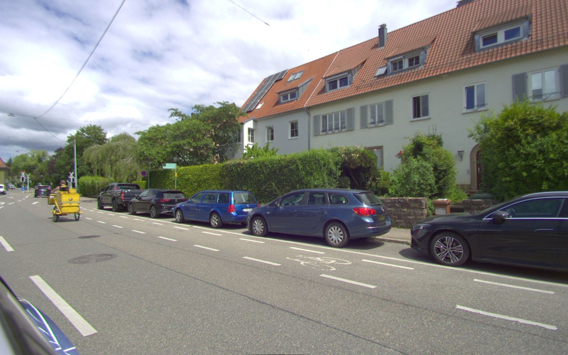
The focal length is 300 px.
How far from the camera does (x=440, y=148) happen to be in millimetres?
11977

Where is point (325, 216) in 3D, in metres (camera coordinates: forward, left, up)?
(7.65, -1.20, -1.00)

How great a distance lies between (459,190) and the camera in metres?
13.3

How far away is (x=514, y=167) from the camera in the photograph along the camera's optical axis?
827 centimetres

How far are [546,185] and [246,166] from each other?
1199 cm

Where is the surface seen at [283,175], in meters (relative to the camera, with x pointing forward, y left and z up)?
(14.07, -0.17, 0.06)

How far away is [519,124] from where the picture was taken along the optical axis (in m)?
8.09

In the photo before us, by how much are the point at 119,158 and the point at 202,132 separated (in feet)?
40.4

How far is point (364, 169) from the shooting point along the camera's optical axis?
15.7 m

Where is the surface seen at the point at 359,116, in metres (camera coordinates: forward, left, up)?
(20.74, -5.61, 4.13)

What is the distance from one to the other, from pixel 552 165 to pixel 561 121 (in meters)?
1.25

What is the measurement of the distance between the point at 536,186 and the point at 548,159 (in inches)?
29.2

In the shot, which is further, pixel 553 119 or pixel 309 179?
pixel 309 179

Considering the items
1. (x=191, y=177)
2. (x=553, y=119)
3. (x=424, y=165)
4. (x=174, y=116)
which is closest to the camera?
(x=553, y=119)

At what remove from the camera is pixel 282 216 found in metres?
8.59

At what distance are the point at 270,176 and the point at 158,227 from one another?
559 centimetres

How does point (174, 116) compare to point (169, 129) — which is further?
point (174, 116)

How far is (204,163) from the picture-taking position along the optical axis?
22.5 meters

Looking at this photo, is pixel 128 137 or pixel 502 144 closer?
pixel 502 144

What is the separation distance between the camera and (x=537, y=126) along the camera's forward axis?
8.11 meters

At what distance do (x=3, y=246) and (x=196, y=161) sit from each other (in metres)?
15.1

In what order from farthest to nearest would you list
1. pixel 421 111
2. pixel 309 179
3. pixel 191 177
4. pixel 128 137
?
pixel 128 137, pixel 421 111, pixel 191 177, pixel 309 179

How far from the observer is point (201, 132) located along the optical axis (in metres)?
22.4
